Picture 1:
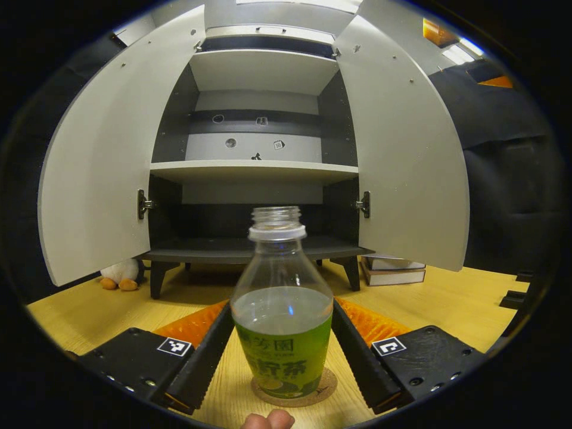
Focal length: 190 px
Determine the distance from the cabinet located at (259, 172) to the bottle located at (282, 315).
The 3D distance between the cabinet located at (259, 172) and the bottle located at (282, 315) comes to 372 millimeters.
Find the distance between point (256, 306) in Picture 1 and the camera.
Point (256, 306) in Picture 1 is at a depth of 97 millimeters.
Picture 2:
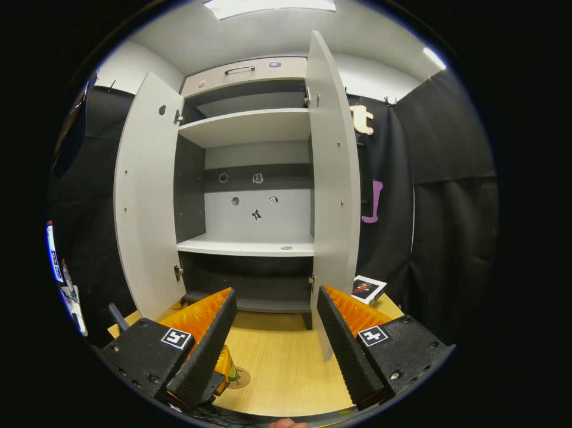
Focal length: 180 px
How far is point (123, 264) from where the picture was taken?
From the viewpoint of this photo, point (123, 264) is 296 millimeters away.
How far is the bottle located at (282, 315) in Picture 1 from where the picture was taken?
The bottle located at (282, 315) in Picture 1 has a depth from the camera of 93 millimeters.
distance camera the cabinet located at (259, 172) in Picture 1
The cabinet located at (259, 172) in Picture 1 is at a depth of 420 millimeters.
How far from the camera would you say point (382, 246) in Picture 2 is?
The depth of point (382, 246) in Picture 2 is 1053 millimeters.
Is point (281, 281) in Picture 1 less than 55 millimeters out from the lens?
Nope.
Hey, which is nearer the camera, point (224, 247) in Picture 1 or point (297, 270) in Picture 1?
The nearer to the camera, of point (224, 247) in Picture 1 and point (297, 270) in Picture 1, is point (297, 270) in Picture 1.
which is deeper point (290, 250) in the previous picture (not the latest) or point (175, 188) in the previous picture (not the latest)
Of point (290, 250) in the previous picture (not the latest) and point (175, 188) in the previous picture (not the latest), the one with the larger depth is point (175, 188) in the previous picture (not the latest).
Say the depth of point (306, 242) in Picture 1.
Seen from the camera, point (306, 242) in Picture 1 lies at a depth of 508 millimeters.
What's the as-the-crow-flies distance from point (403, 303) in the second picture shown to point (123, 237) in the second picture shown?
The estimated distance from point (123, 237) in the second picture shown to point (403, 303) in the second picture shown is 1691 millimeters.
